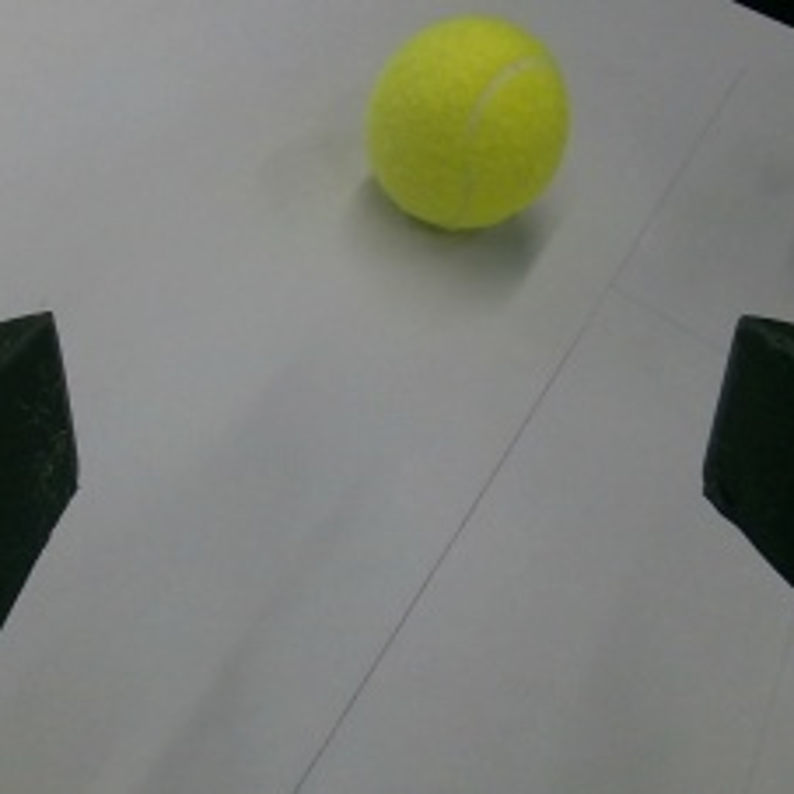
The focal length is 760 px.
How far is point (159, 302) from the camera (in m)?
0.235
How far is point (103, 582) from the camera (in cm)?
18.5
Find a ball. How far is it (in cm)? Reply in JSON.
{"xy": [466, 117], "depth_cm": 22.5}
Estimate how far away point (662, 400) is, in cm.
24.8
